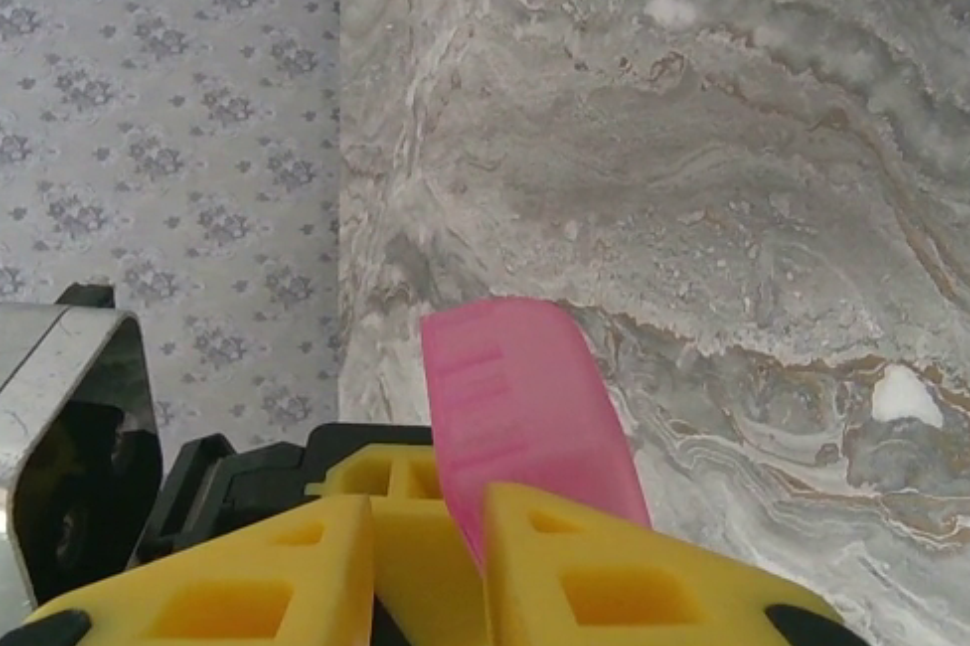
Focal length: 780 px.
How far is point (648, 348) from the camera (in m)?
0.33
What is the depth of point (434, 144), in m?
0.54
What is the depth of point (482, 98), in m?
0.48
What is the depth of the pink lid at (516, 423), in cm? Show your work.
Actual span ≈ 2.4 cm
Opposite edges: (433, 442), (610, 402)
Span in the image = √((610 - 433)² + (442 - 402)²) = 181 px
Depth = focal length × actual span / span in the image = 780 × 2.4 / 181 = 10.3 cm
